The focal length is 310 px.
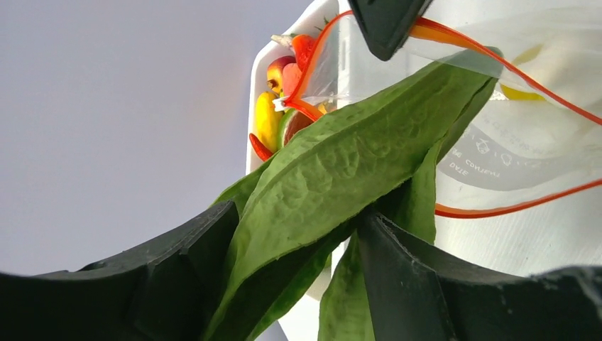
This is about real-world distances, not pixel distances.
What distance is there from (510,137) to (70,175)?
66.0 cm

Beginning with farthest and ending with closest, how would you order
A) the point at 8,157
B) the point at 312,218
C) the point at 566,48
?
the point at 8,157 > the point at 566,48 > the point at 312,218

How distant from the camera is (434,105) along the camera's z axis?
145 millimetres

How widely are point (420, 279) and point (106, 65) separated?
61.4 centimetres

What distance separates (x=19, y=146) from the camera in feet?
1.57

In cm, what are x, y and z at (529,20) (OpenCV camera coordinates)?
(24.1, -16.5, 32.8)

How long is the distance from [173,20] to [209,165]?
0.924ft

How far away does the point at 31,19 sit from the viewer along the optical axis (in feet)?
1.49

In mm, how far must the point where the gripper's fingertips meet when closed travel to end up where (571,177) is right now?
294

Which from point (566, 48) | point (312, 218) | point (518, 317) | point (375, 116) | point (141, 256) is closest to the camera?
point (518, 317)

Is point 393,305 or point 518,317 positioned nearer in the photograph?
point 518,317

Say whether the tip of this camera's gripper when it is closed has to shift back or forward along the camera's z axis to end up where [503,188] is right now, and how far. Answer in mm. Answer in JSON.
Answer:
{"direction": "forward", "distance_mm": 191}

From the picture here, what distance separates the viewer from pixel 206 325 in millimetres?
110

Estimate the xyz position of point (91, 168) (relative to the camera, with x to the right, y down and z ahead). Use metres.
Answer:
(-0.381, -0.011, 0.543)

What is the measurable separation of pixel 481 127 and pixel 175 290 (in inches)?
14.99

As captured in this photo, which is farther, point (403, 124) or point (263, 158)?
point (263, 158)

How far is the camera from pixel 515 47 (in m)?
0.34

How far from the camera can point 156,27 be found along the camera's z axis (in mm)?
538

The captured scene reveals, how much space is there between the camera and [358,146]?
0.13 metres

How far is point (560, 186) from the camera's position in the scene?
0.973 feet

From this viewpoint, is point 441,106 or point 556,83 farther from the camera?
point 556,83

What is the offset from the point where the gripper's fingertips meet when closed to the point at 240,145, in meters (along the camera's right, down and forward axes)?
(-0.139, -0.079, 0.533)

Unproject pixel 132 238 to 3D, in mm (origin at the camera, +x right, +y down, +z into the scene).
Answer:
(-349, 129, 617)

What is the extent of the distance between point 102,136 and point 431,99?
580mm

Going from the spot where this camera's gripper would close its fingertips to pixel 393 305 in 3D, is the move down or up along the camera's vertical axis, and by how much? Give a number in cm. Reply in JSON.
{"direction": "down", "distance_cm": 2.1}

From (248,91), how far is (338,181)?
578 mm

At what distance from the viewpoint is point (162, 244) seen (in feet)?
0.30
